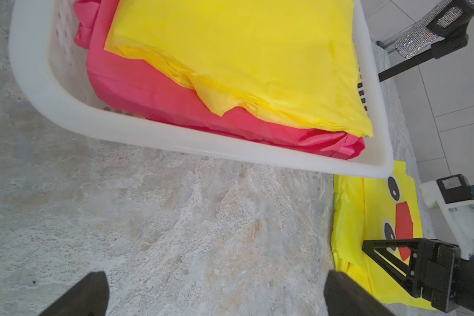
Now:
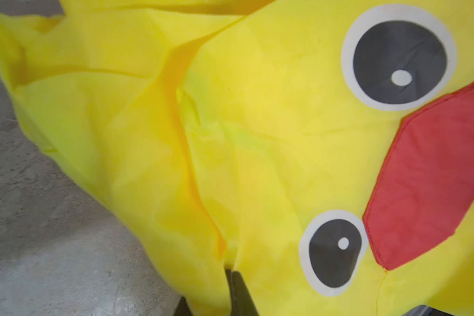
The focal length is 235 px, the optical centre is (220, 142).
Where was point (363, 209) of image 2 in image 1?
out of view
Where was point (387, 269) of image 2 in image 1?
out of view
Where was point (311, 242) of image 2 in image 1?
out of view
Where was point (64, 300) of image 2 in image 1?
out of view
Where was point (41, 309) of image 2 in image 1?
out of view
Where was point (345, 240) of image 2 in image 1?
out of view
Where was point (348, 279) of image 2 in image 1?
out of view
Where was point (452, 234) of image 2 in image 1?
out of view
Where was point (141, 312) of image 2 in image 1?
out of view
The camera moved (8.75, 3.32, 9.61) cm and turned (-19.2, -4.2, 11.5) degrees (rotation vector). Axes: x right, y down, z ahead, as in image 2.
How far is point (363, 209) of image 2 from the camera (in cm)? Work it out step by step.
Match in image 1: out of view, so can't triangulate
Depth ≈ 14.5 cm
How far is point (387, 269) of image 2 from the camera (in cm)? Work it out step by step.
Match in image 1: out of view, so can't triangulate
Depth ≈ 16.2 cm
